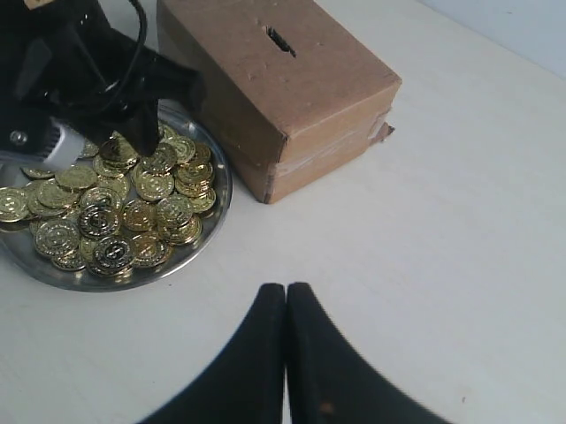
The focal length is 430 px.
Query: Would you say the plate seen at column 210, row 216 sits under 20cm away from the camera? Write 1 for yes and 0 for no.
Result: 0
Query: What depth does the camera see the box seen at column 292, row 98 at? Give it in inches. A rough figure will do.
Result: approximately 14in
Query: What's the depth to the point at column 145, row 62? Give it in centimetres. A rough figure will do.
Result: approximately 28cm
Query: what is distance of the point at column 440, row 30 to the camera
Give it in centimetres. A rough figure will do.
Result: approximately 61cm
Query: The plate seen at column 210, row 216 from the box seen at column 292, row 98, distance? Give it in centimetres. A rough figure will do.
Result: approximately 13cm
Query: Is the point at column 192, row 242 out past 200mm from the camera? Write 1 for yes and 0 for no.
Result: 1
